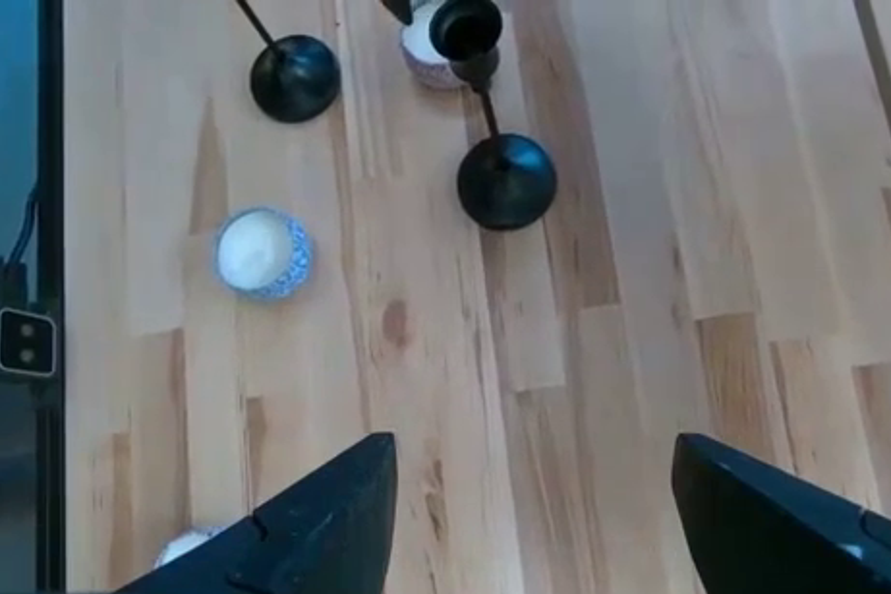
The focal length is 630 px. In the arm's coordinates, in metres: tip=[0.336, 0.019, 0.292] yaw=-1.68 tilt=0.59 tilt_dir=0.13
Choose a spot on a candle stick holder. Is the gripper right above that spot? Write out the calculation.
Candle stick holder: pixel (296, 76)
Where the gripper would land: (579, 479)
Offset right in the picture ≈ -0.192 m
Offset up in the picture ≈ 0.287 m
Picture right, in the arm's axes = (cos(yaw), sin(yaw)) = (cos(-1.68), sin(-1.68)) = (-0.109, -0.994)
Picture up, in the arm's axes = (-sin(yaw), cos(yaw)) = (0.994, -0.109)
Move = offset right × picture right + offset up × picture up = -0.192 × (-0.109, -0.994) + 0.287 × (0.994, -0.109) = (0.306, 0.160) m
Goal = tip + move = (0.336, 0.019) + (0.306, 0.160) = (0.642, 0.179) m
Length of the move = √(0.306² + 0.160²) = 0.345 m
Lined up (within 0.02 m)? 0.345 ≥ 0.02, so no
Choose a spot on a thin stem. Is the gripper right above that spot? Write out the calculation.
Thin stem: pixel (267, 37)
Where the gripper would land: (579, 479)
Offset right in the picture ≈ -0.207 m
Offset up in the picture ≈ 0.305 m
Picture right, in the arm's axes = (cos(yaw), sin(yaw)) = (cos(-1.68), sin(-1.68)) = (-0.109, -0.994)
Picture up, in the arm's axes = (-sin(yaw), cos(yaw)) = (0.994, -0.109)
Move = offset right × picture right + offset up × picture up = -0.207 × (-0.109, -0.994) + 0.305 × (0.994, -0.109) = (0.326, 0.173) m
Goal = tip + move = (0.336, 0.019) + (0.326, 0.173) = (0.662, 0.192) m
Length of the move = √(0.326² + 0.173²) = 0.369 m
Lined up (within 0.02 m)? 0.369 ≥ 0.02, so no
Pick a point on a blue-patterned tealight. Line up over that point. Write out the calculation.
Blue-patterned tealight: pixel (263, 248)
Where the gripper would land: (579, 479)
Offset right in the picture ≈ -0.205 m
Offset up in the picture ≈ 0.154 m
Picture right, in the arm's axes = (cos(yaw), sin(yaw)) = (cos(-1.68), sin(-1.68)) = (-0.109, -0.994)
Picture up, in the arm's axes = (-sin(yaw), cos(yaw)) = (0.994, -0.109)
Move = offset right × picture right + offset up × picture up = -0.205 × (-0.109, -0.994) + 0.154 × (0.994, -0.109) = (0.175, 0.187) m
Goal = tip + move = (0.336, 0.019) + (0.175, 0.187) = (0.511, 0.206) m
Length of the move = √(0.175² + 0.187²) = 0.256 m
Lined up before the move (within 0.02 m)? 0.256 ≥ 0.02, so no
